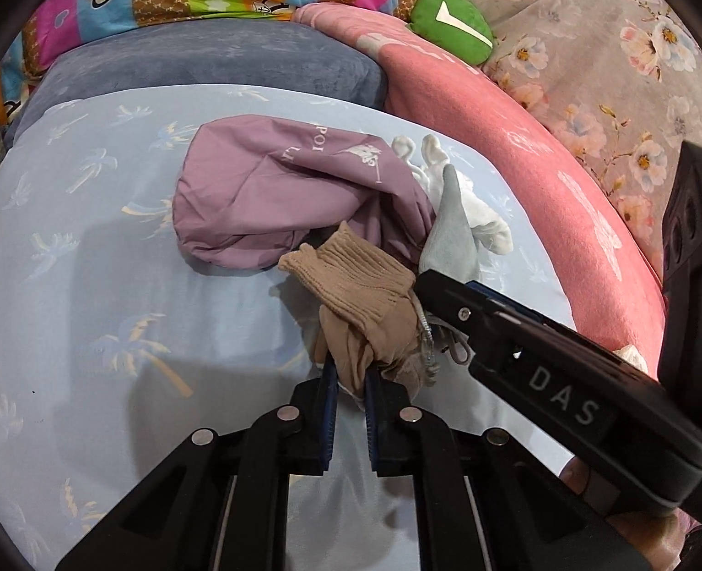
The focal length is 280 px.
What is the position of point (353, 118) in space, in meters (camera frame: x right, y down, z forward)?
(0.003, -0.177, 0.261)

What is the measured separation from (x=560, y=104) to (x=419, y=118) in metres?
0.718

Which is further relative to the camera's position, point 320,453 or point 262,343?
point 262,343

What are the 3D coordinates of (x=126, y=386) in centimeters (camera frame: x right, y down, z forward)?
(-10.3, 4.6, 9.2)

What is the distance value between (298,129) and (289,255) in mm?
75

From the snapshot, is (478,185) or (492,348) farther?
(478,185)

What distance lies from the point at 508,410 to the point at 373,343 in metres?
0.130

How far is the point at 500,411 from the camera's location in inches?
6.16

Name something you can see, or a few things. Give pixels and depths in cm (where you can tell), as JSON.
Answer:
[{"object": "grey velvet pouch", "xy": [449, 235], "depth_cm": 14.1}, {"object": "tan knitted stocking", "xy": [359, 286], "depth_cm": 12.2}, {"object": "pink blanket", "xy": [506, 140], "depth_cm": 35.6}, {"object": "purple drawstring bag", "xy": [264, 194], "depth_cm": 12.5}, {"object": "grey-blue cushion", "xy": [208, 62]}, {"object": "green plush", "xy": [451, 24]}]

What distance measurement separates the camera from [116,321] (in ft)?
0.336

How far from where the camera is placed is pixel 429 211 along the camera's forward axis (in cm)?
14.6

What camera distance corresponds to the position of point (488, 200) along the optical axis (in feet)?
0.927

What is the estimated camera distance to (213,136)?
4.80 inches

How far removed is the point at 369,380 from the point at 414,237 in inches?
3.15

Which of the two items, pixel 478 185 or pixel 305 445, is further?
pixel 478 185

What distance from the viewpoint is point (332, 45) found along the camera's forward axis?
1.463 ft

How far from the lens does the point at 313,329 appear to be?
0.462ft

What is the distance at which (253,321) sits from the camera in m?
0.131
